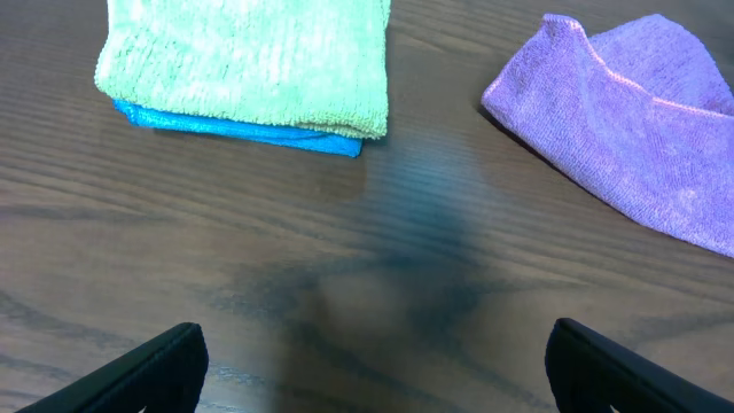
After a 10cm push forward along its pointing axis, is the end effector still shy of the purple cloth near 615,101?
yes
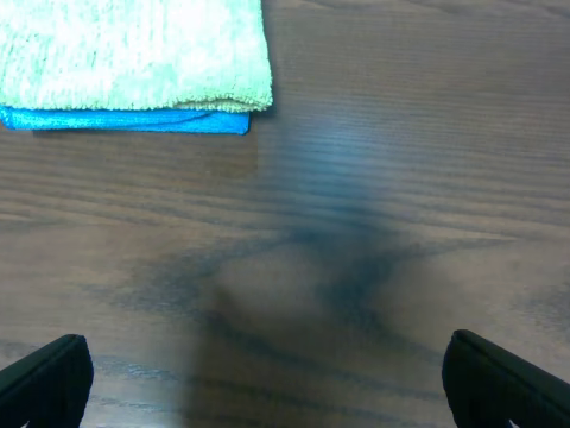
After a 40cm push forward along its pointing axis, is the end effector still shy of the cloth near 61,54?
no
